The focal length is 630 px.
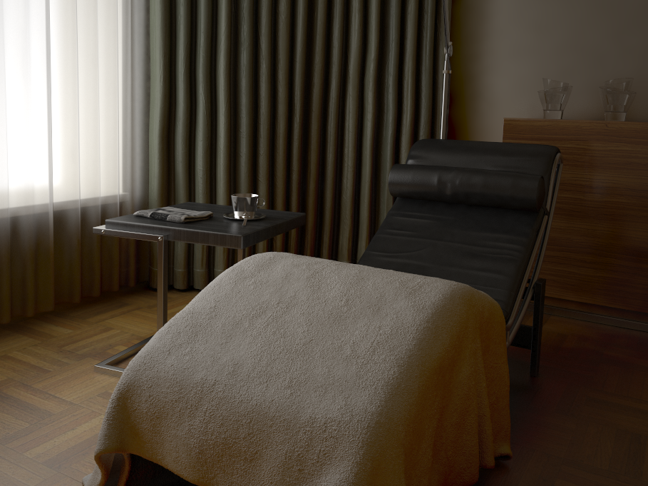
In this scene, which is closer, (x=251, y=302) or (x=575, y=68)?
(x=251, y=302)

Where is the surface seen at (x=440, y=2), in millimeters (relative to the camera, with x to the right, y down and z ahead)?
(604, -1244, 3175)

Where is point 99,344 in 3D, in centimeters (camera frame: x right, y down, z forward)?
(-85, 38, 241)

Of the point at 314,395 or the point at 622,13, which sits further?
the point at 622,13

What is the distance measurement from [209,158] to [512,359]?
161 centimetres

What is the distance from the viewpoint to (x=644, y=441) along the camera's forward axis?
1858 millimetres

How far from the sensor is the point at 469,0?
131 inches

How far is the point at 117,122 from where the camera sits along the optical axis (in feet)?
9.13

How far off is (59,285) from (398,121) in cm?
183

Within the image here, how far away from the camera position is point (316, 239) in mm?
3396

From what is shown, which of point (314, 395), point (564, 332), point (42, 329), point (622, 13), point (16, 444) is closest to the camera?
point (314, 395)

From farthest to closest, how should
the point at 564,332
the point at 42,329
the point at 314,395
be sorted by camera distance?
1. the point at 564,332
2. the point at 42,329
3. the point at 314,395

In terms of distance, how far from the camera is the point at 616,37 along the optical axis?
3.01 meters

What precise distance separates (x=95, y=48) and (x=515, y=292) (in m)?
1.96

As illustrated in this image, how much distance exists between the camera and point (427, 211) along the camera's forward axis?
7.87ft

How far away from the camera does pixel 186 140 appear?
296 cm

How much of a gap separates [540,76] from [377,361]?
8.13 feet

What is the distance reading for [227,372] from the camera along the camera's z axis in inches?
50.3

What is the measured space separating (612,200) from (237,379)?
2105 mm

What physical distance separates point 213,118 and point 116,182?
554 millimetres

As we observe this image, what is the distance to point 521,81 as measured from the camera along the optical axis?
10.7 ft

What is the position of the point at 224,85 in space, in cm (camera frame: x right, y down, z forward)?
(-47, -74, 292)

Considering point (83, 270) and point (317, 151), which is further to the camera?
point (317, 151)
